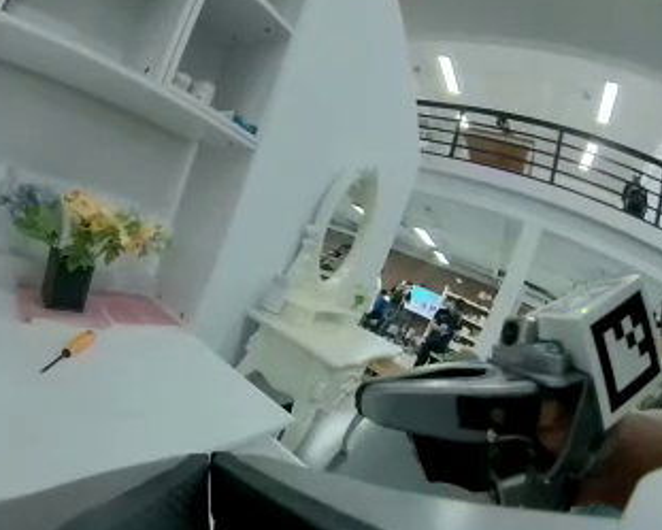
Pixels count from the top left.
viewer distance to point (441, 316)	474.4 cm
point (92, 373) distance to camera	40.6 cm
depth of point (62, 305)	51.2 cm
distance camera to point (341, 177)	161.0 cm
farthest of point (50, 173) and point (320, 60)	Point (320, 60)
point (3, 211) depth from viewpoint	46.6 cm
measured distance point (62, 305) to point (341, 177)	135.4 cm
